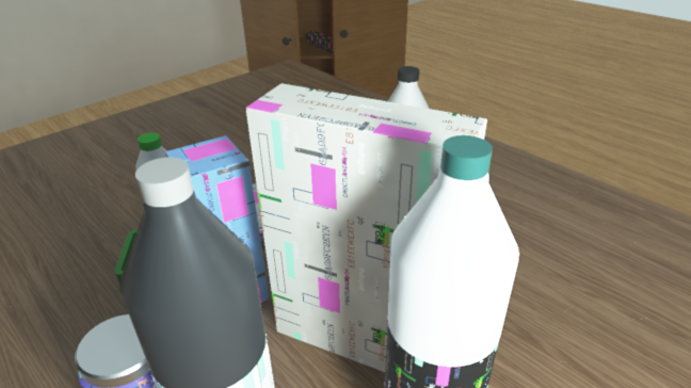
By my estimate, the box near (340, 206) is 451 millimeters from the camera.
The nearer to the camera, of the surface at (243, 247) and the surface at (410, 180), is the surface at (243, 247).
The bottle near (446, 311) is at a depth of 339 millimeters.
The surface at (332, 340) lies at roughly 559 millimeters from the camera.
In the depth comparison of the surface at (421, 232) and the surface at (275, 322), the closer one is the surface at (421, 232).
The vector from the surface at (332, 340) to the box near (340, 206) has a length of 185 millimeters.
From the camera's viewpoint, the closer of the surface at (139, 237) and the surface at (371, 141) is the surface at (139, 237).
